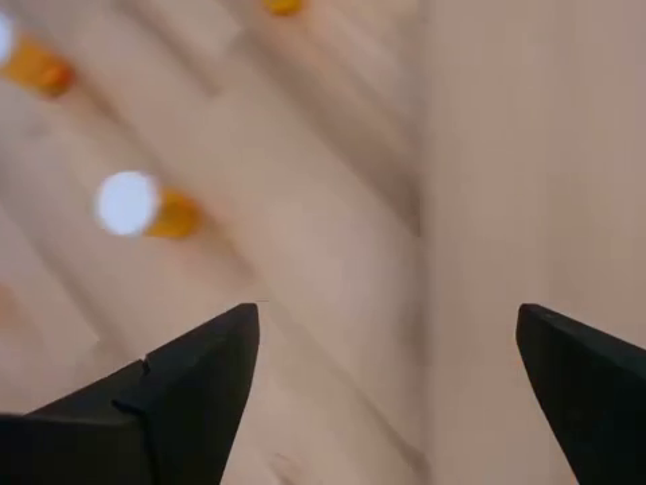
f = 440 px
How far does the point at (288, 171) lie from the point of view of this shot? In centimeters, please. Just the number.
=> 35.2
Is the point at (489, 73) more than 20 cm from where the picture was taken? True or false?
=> true
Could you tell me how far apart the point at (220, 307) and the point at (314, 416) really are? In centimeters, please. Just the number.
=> 11.3
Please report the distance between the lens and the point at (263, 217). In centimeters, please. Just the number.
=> 35.3
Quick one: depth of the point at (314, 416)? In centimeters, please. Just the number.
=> 32.7
